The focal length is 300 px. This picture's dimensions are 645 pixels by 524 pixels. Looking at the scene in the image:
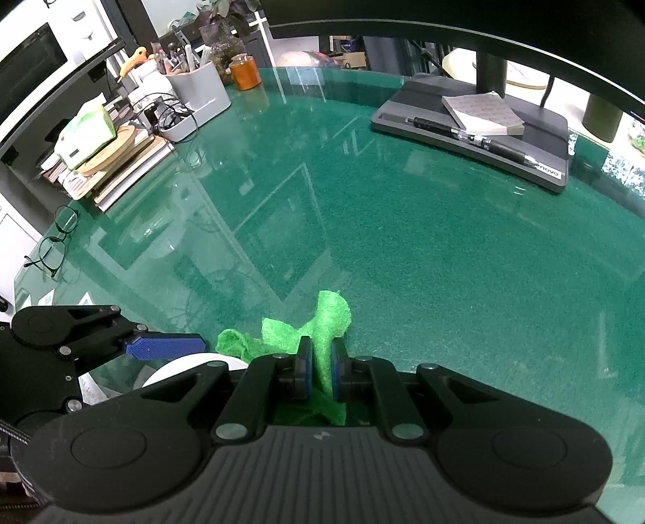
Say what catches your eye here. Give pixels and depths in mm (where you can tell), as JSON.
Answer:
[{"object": "grey organiser", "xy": [201, 96], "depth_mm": 389}, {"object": "green cloth", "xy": [322, 322], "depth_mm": 147}, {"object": "bowl", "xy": [189, 364]}]

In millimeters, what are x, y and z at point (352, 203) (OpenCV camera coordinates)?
(28, -59, 250)

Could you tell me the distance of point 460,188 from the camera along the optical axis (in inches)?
9.28

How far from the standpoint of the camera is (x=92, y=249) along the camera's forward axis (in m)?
0.311

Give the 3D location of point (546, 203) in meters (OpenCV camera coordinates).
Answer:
(0.206, -0.063, 0.208)

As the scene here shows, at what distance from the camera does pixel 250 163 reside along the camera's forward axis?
0.316 m

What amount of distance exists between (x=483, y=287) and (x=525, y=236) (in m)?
0.066

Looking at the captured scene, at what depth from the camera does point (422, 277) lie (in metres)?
0.201

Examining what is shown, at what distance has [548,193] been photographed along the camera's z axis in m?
0.213

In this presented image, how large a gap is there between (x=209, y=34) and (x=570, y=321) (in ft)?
2.258

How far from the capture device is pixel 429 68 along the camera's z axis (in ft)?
5.392

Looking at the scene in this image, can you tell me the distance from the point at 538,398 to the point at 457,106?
29.4cm

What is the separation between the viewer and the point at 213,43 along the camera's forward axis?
427mm

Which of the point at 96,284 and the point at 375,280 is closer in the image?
the point at 375,280

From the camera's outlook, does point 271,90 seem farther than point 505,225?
Yes

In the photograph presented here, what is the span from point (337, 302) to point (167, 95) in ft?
1.559

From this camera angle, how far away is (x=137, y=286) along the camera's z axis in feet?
0.836

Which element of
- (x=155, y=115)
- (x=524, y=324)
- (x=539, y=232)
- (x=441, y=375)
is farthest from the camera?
(x=155, y=115)
